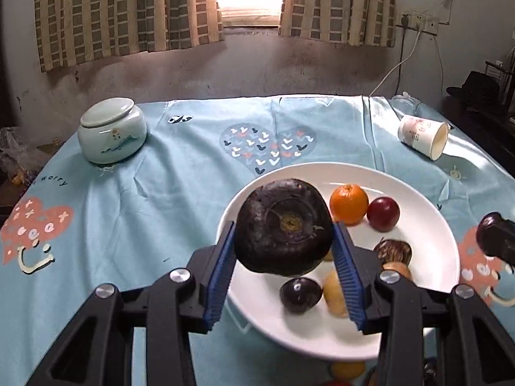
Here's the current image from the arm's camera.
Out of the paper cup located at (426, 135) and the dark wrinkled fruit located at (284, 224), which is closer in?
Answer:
Looks like the dark wrinkled fruit.
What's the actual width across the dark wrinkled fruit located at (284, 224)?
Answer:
Around 1.7 in across.
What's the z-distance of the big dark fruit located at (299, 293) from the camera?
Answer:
7.6 in or so.
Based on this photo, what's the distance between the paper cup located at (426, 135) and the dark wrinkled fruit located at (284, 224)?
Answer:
It comes to 15.6 in.
